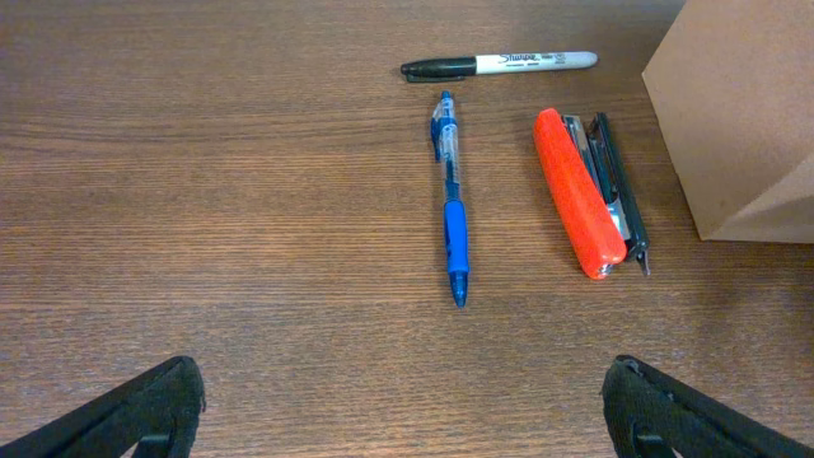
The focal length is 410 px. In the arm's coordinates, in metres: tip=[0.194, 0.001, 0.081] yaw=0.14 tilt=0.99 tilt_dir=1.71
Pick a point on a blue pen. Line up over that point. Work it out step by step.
Blue pen: pixel (441, 125)
Going straight down, the gripper lands at: (406, 421)
Error right in the image: about 0.021 m
Error up in the image: about 0.165 m
Image right, in the arm's axes = (cos(yaw), sin(yaw)) = (cos(0.14), sin(0.14)) = (0.990, 0.140)
Image up, in the arm's axes = (-sin(yaw), cos(yaw)) = (-0.140, 0.990)
Move = error right * image right + error up * image up = 0.021 * (0.990, 0.140) + 0.165 * (-0.140, 0.990) = (-0.002, 0.166) m
Goal = tip + move = (0.194, 0.001) + (-0.002, 0.166) = (0.192, 0.167) m
Length of the move = sqrt((-0.002)^2 + 0.166^2) = 0.166 m
Lined up before moving (within 0.02 m)? 0.166 >= 0.02, so no
